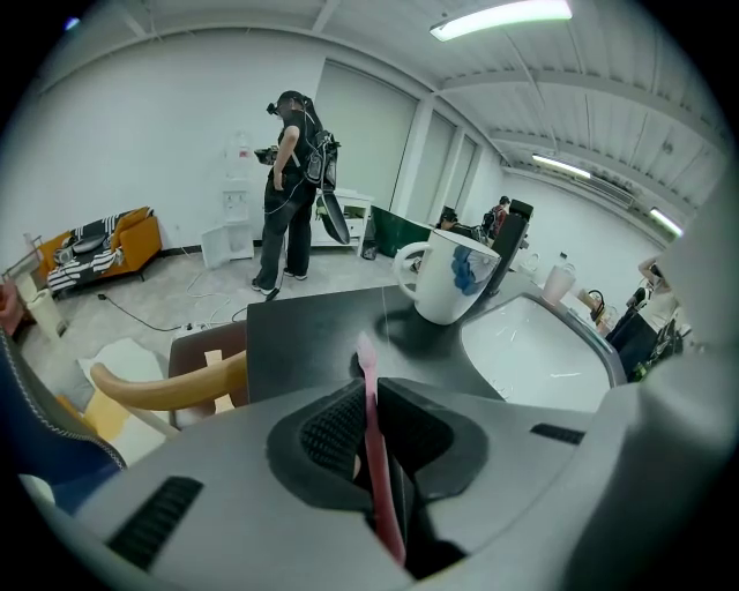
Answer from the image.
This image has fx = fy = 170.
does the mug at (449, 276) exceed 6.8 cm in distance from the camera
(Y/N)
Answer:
Y
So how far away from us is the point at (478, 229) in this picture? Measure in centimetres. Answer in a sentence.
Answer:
Relative to the camera, the point at (478, 229) sits at a depth of 169.3 cm.
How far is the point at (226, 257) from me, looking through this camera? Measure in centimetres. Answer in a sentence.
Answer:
The point at (226, 257) appears at a camera distance of 155.5 cm.
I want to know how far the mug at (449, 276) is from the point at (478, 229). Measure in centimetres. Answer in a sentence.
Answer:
The estimated distance from the point at (478, 229) to the mug at (449, 276) is 205.5 cm.
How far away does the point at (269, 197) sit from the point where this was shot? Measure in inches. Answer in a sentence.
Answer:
The z-distance from the camera to the point at (269, 197) is 40.0 in.
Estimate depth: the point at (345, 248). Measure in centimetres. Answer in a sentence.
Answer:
Seen from the camera, the point at (345, 248) lies at a depth of 247.0 cm.
